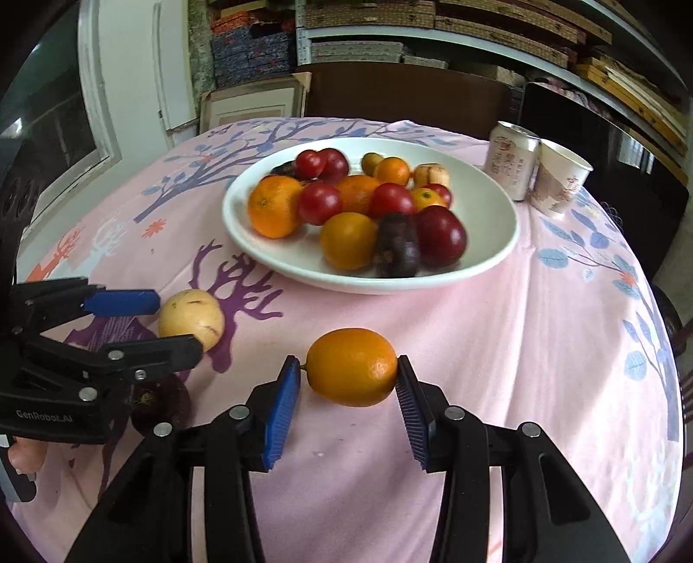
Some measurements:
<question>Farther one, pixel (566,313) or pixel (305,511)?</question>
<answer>pixel (566,313)</answer>
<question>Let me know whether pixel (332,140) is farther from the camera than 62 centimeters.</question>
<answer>No</answer>
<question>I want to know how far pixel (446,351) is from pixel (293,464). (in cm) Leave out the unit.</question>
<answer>10.3</answer>
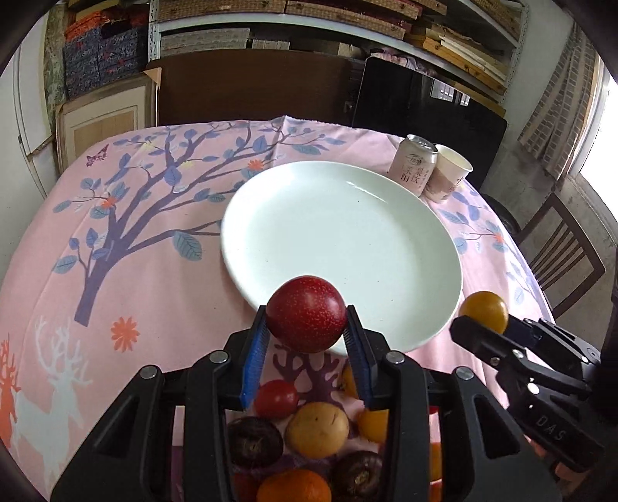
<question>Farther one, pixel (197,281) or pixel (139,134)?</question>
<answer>pixel (139,134)</answer>
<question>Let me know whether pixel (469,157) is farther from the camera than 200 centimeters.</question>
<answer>No</answer>
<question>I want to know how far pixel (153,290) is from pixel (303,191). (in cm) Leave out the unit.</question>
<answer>20.5</answer>
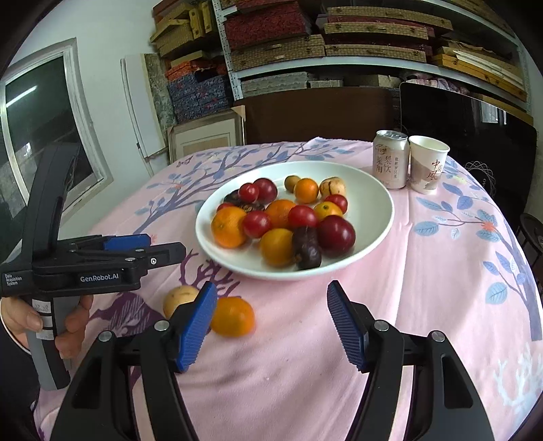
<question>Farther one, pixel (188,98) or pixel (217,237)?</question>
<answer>pixel (188,98)</answer>
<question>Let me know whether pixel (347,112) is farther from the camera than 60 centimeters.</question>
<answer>Yes</answer>
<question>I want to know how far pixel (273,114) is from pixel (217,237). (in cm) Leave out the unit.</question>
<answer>104.0</answer>
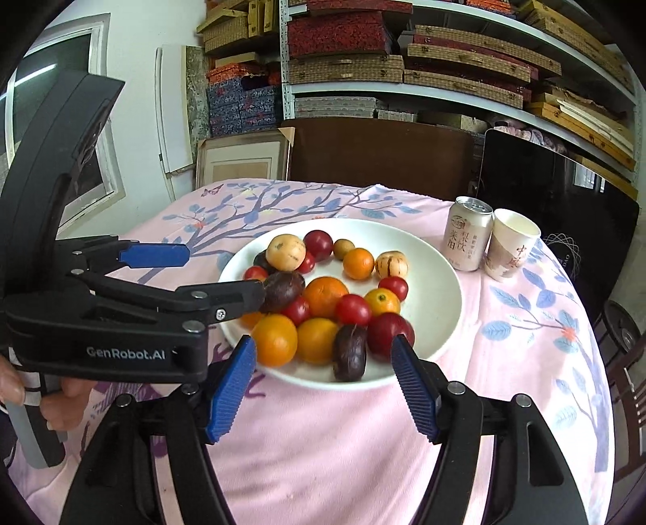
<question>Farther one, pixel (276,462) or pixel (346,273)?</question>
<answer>pixel (346,273)</answer>
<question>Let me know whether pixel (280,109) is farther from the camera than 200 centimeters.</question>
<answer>No</answer>
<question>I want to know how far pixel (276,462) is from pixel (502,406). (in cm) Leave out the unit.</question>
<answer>15.1</answer>
